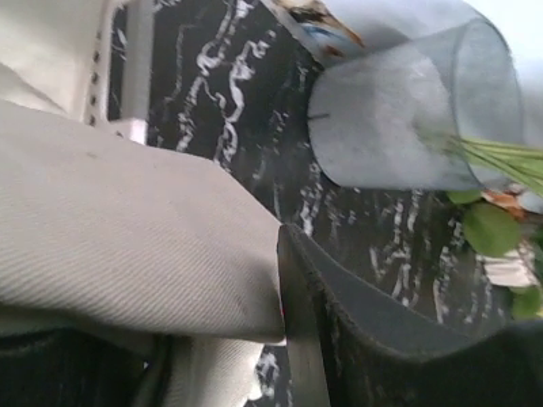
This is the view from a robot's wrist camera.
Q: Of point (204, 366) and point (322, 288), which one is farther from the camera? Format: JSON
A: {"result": "point (204, 366)"}
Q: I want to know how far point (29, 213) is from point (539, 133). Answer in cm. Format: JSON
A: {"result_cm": 68.7}
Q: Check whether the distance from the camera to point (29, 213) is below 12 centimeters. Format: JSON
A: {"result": true}
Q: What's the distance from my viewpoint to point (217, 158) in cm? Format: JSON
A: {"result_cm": 47.9}
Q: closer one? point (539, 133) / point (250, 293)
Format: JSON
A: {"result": "point (250, 293)"}
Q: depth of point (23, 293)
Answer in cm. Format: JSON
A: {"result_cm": 8.1}
